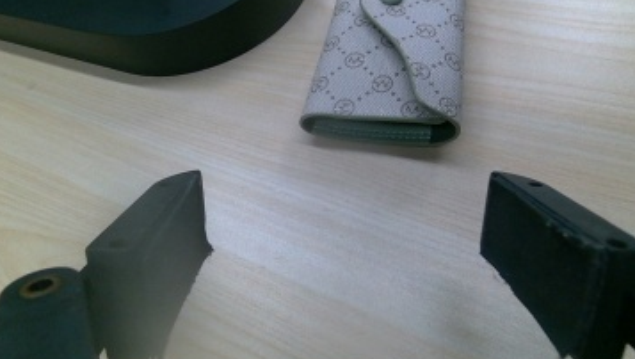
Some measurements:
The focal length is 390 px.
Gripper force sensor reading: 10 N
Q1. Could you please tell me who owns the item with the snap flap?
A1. I can't tell from the photo who owns it.

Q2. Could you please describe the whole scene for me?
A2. A patterned grey pouch with a flap lies on a pale wood-grain surface, with part of a dark, rounded object at the upper left. The two dark jaws of the gripper reach in from the lower left and lower right, with nothing held between them.

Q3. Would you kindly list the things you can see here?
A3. I can see a patterned grey pouch, part of a dark rounded object, two dark gripper jaws and a light wood-grain surface.

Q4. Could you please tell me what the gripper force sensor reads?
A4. It reads 10 N.

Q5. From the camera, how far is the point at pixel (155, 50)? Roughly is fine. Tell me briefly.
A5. It's 8in away.

